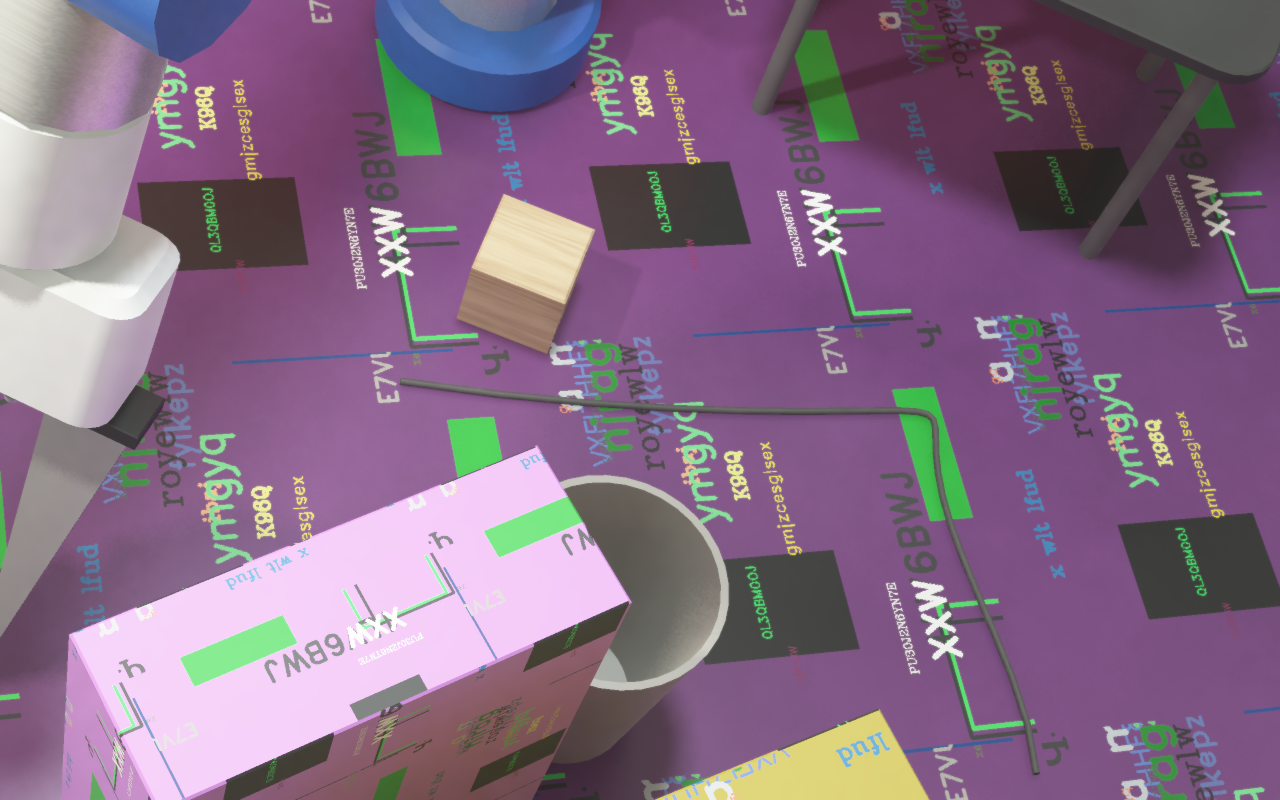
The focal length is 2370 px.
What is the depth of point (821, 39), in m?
1.14
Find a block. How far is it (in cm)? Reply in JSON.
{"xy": [525, 273], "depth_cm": 98.2}
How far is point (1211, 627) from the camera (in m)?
1.02
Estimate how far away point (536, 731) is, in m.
0.79
